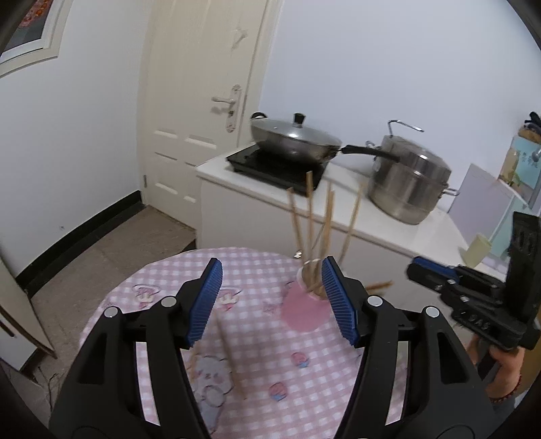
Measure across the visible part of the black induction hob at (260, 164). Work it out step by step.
Physical size ≈ 28.2 cm
Edges: (228, 156), (319, 180)
Apparent size = √((319 − 228)² + (180 − 156)²) = 94 px
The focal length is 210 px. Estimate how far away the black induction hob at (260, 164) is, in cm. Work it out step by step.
Distance = focal length × physical size / apparent size = 210 × 28.2 / 94 = 63.0 cm
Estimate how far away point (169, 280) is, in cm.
34.2
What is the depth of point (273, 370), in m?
0.245
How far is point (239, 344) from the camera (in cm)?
27.3
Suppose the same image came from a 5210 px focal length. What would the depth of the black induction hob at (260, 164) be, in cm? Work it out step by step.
Distance = focal length × physical size / apparent size = 5210 × 28.2 / 94 = 1563.0 cm
